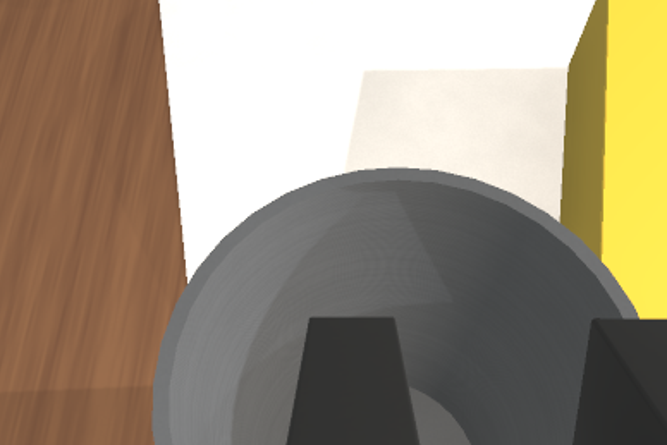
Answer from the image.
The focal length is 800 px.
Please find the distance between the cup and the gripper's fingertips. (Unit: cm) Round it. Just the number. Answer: 13
